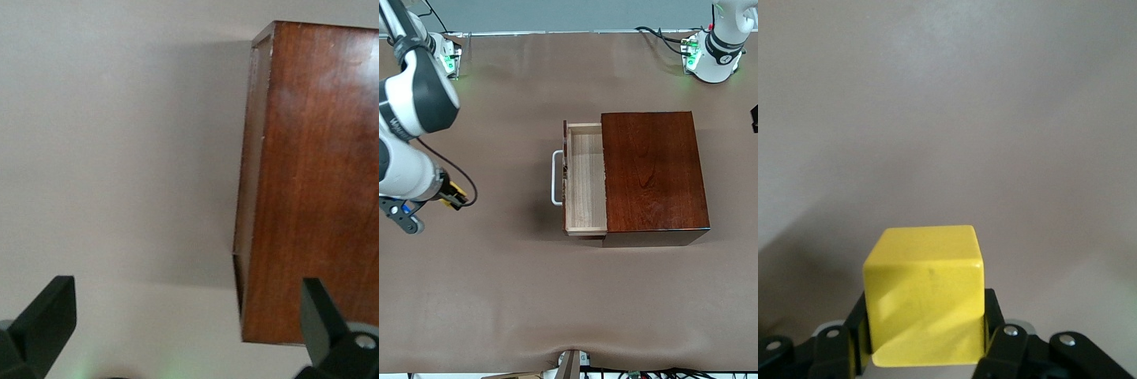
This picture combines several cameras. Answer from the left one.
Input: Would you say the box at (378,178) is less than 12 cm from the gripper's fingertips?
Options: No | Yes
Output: No
